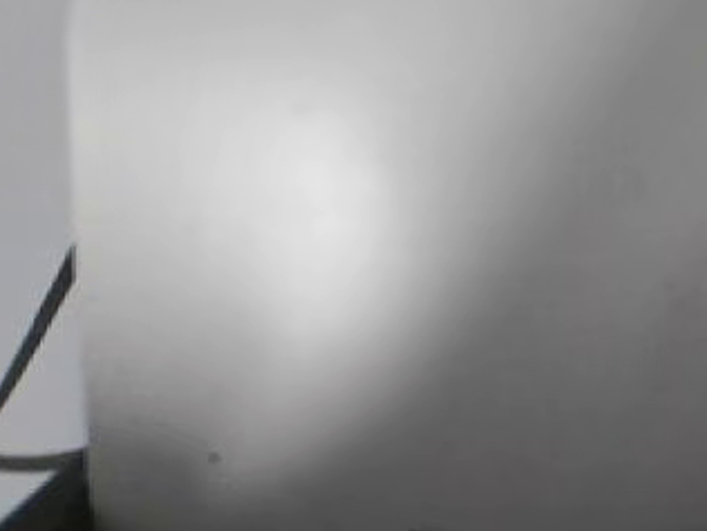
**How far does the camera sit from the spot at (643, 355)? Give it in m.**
Depth: 0.095m.

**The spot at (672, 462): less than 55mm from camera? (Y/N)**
N

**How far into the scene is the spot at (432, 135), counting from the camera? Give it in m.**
Estimated at 0.092m.

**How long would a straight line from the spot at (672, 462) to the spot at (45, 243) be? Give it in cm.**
I get 11.8cm.

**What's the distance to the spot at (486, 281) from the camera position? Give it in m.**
Roughly 0.094m from the viewpoint.

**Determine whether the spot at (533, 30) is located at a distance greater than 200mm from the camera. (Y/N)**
N

